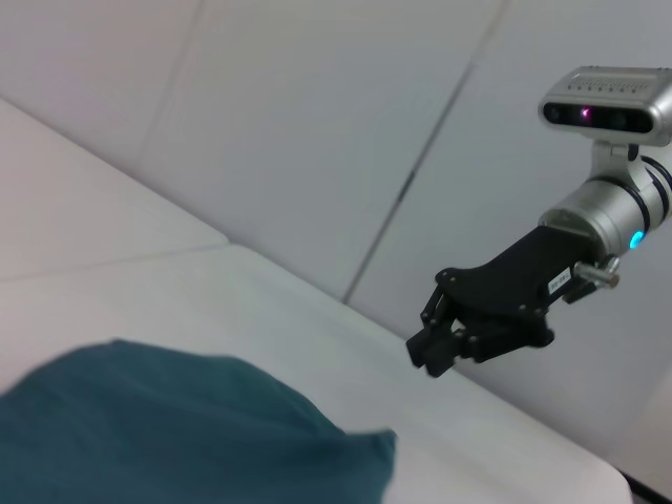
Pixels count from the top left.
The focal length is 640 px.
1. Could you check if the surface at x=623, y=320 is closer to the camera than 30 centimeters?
No.
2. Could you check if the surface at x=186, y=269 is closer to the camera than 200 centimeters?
Yes.
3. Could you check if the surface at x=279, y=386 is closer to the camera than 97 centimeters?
Yes.
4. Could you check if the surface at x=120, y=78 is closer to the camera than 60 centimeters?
No.
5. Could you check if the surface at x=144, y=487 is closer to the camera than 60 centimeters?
Yes.
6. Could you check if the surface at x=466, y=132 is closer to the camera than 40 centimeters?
No.
